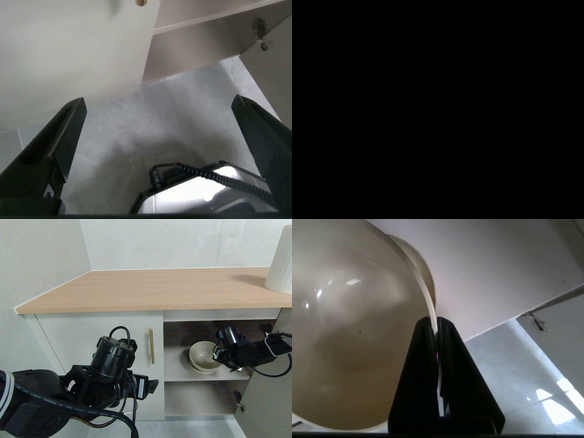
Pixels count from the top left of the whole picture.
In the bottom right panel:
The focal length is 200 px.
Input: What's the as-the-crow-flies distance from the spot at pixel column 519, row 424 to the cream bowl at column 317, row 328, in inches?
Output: 24.7 in
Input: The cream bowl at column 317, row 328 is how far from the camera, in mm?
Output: 182 mm
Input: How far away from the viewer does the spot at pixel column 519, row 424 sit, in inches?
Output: 24.1 in
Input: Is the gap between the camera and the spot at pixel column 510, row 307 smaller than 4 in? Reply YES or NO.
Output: NO
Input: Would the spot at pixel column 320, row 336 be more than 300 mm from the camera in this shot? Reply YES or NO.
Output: NO
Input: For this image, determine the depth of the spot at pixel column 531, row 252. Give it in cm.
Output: 22.2 cm
